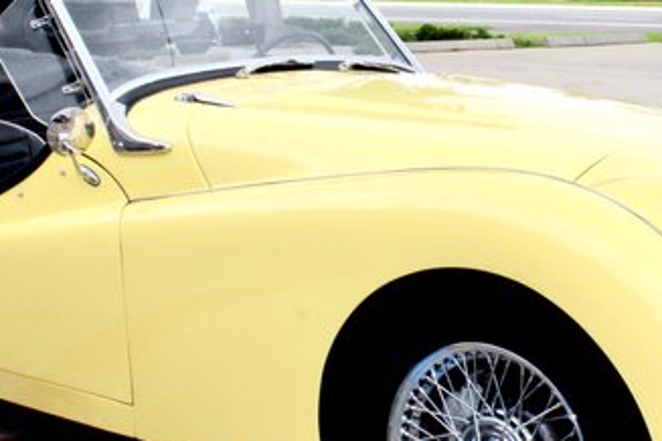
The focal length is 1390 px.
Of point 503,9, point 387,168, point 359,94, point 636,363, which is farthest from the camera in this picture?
point 503,9

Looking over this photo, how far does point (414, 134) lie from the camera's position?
10.6 feet

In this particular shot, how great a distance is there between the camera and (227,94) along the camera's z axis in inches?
147

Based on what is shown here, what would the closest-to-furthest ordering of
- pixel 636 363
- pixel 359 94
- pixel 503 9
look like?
pixel 636 363 < pixel 359 94 < pixel 503 9

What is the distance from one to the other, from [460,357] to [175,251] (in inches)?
31.5

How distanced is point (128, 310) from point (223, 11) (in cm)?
108

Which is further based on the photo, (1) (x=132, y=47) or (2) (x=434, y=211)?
(1) (x=132, y=47)

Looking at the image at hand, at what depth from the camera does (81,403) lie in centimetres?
363

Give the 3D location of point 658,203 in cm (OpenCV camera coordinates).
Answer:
(66, -4, 280)

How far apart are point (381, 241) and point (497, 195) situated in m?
0.28

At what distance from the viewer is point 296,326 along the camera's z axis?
10.3 ft

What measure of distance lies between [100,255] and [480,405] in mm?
1115

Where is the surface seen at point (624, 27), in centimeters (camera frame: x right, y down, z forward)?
(661, -435, 3109)

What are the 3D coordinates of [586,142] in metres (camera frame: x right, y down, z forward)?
(0.57, -0.17, 3.07)

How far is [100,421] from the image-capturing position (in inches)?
142

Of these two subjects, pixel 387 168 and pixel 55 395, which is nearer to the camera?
pixel 387 168

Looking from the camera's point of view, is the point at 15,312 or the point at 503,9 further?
the point at 503,9

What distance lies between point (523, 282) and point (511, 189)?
0.22m

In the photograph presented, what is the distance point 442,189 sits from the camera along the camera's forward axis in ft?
9.68

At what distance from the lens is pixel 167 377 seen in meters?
3.39

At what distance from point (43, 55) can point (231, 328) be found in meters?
1.15

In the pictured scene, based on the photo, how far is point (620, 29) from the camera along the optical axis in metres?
29.6

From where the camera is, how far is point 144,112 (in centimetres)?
367
